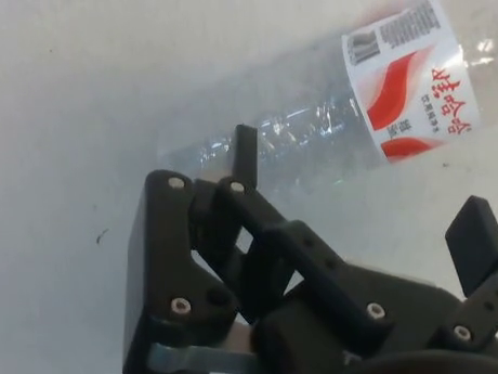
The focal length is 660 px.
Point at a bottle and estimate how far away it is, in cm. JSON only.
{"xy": [408, 91], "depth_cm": 29.4}
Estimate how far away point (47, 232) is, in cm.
43.4
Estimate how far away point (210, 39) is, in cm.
34.2
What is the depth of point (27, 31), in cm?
33.9
